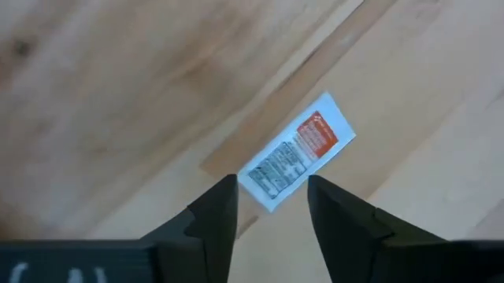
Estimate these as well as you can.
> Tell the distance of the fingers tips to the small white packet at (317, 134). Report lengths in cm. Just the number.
4
